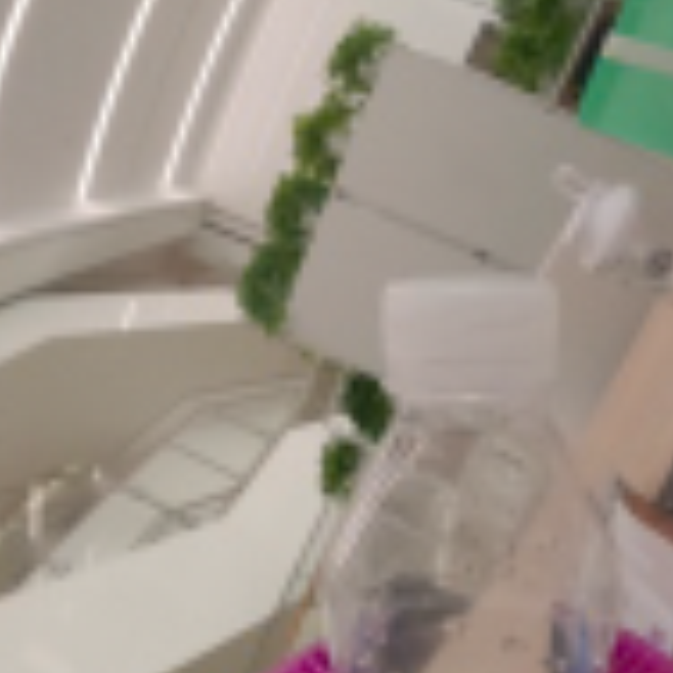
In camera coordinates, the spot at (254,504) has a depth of 496.4 centimetres.
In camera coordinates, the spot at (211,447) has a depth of 574.5 centimetres.
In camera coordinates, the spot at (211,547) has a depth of 437.1 centimetres.
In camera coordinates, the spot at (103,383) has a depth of 564.7 centimetres.
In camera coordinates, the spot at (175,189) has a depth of 888.1 centimetres.
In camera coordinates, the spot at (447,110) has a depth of 275.3 centimetres.
